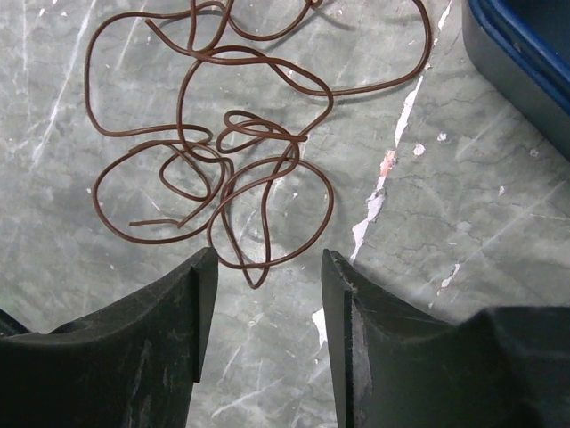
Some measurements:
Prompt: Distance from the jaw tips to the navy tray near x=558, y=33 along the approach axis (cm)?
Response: 3.3 cm

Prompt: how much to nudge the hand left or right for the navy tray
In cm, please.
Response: Right by 8.8 cm

